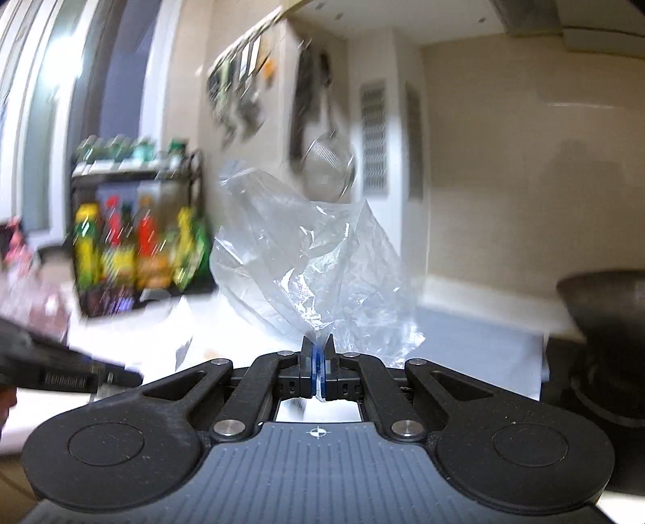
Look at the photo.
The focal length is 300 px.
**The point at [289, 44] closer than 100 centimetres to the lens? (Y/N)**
Y

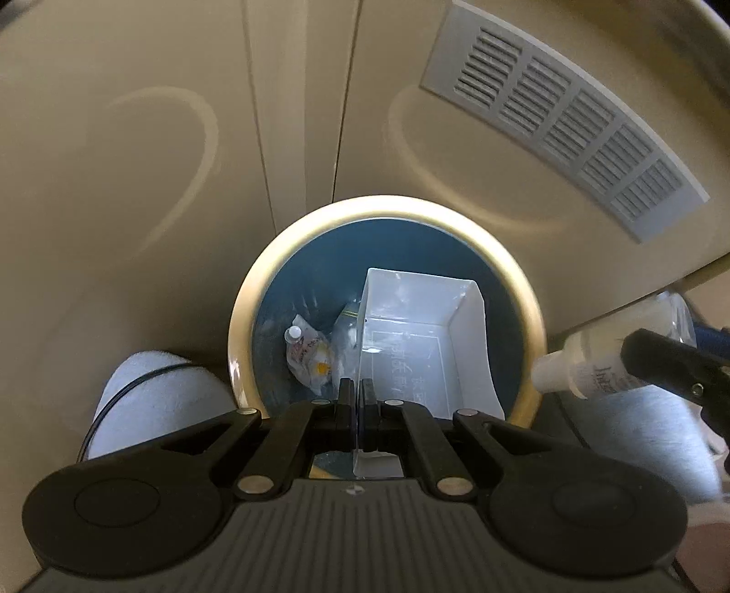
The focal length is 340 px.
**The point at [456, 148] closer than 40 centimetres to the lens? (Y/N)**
Y

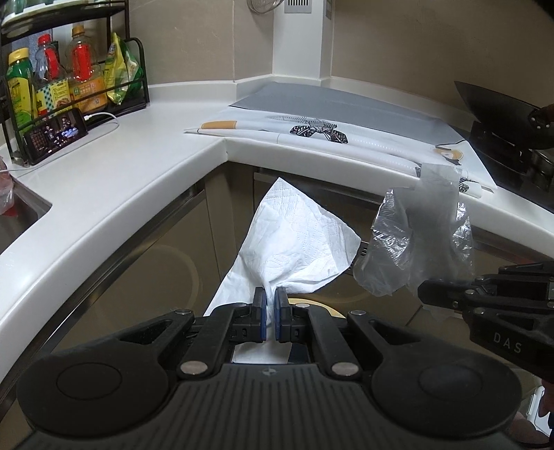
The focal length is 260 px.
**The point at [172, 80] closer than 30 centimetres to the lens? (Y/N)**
N

